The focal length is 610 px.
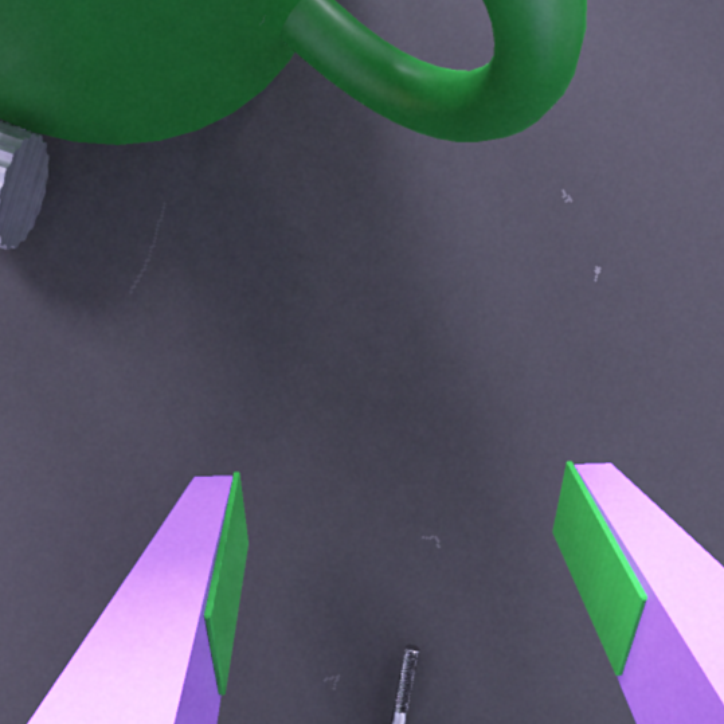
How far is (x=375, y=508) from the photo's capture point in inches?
4.91

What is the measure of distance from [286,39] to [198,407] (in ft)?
0.215

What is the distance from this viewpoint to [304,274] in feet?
0.390

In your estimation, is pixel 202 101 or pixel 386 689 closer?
pixel 202 101

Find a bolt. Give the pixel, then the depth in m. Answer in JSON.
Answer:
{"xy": [403, 693], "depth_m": 0.124}

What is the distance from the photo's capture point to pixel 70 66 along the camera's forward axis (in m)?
0.077

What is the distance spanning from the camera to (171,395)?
11.5 centimetres

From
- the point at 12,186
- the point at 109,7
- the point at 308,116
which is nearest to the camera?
the point at 109,7

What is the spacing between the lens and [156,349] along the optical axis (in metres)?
0.114

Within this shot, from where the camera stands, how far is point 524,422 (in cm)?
13.0

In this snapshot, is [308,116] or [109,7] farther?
[308,116]

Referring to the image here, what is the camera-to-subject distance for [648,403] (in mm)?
136

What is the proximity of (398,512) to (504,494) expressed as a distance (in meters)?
0.024

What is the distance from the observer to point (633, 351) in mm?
135

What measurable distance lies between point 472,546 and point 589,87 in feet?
0.327

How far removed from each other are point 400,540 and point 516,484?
2.8 centimetres

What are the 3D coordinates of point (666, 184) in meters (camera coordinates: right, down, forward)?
(0.067, -0.039, 0.134)

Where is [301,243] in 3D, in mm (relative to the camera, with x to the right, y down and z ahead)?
(-12, -23, 118)
